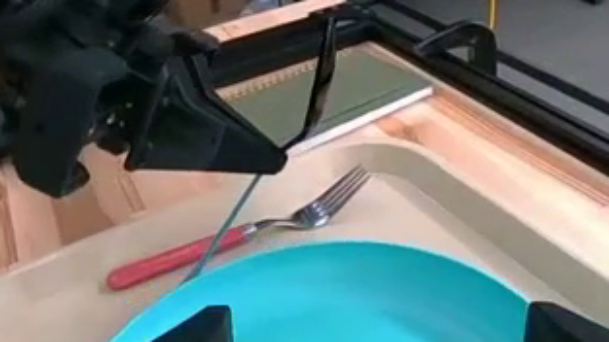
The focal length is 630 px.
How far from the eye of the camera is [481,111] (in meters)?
0.58

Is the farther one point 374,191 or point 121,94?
point 374,191

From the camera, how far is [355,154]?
20.69 inches

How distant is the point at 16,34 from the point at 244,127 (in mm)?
117

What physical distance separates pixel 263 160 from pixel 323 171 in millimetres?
169

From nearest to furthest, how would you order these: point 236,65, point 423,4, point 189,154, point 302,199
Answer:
1. point 189,154
2. point 302,199
3. point 236,65
4. point 423,4

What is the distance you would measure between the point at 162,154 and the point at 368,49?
45.0cm

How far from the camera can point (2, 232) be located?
1.709 ft

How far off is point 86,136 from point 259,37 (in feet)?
1.62

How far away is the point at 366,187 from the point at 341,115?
114 millimetres

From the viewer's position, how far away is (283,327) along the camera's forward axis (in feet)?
1.23

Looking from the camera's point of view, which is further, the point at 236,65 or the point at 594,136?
the point at 236,65

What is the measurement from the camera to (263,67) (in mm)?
713

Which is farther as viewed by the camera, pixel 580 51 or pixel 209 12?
pixel 209 12

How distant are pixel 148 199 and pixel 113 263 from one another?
0.09 m

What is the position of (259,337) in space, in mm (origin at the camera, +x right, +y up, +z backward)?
(-26, -99, -371)

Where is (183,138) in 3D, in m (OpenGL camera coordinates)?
(-0.059, 0.015, -0.318)

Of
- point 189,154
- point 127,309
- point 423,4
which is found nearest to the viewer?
point 189,154

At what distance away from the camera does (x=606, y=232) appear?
0.42 metres

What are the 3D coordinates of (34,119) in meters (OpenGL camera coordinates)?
(-0.122, 0.023, -0.294)

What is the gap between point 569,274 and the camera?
37.2cm

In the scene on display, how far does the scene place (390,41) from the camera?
28.45 inches

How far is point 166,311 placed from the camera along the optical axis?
364mm
